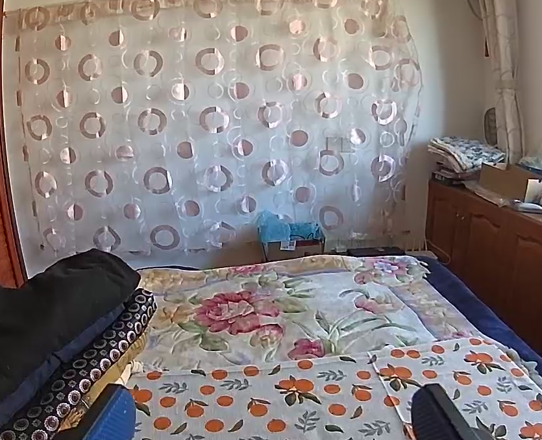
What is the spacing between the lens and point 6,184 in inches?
42.06

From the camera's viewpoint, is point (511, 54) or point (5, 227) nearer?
point (5, 227)

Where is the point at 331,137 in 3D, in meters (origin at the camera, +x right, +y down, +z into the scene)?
(0.318, -0.448, 2.105)

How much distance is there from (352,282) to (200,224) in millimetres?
1007

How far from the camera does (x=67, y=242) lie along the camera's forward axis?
198.7cm

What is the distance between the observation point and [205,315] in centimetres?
116.3

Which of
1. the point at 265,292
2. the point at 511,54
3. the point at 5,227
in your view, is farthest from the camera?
the point at 511,54

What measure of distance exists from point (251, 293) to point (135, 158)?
107.6 centimetres

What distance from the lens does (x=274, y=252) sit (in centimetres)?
202.0

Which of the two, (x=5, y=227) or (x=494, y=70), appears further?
(x=494, y=70)

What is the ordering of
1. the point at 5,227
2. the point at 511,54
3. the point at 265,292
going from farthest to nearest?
the point at 511,54
the point at 265,292
the point at 5,227

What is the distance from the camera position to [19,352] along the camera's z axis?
0.986ft

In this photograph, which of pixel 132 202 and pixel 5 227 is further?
pixel 132 202

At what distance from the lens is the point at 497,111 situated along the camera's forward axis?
192.4cm

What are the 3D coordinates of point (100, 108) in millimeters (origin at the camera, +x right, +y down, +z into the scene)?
(-857, -598, 1870)

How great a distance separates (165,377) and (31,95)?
1930 millimetres

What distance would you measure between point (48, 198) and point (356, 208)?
1674 millimetres

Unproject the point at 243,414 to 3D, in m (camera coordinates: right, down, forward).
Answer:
(-0.031, 0.210, 0.399)

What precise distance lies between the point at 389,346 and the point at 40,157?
6.178ft

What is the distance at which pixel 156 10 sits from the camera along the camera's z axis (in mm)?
1808

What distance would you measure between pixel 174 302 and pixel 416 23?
6.522 feet

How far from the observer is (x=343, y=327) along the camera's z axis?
109.1 centimetres

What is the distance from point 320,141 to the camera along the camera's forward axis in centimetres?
210.6
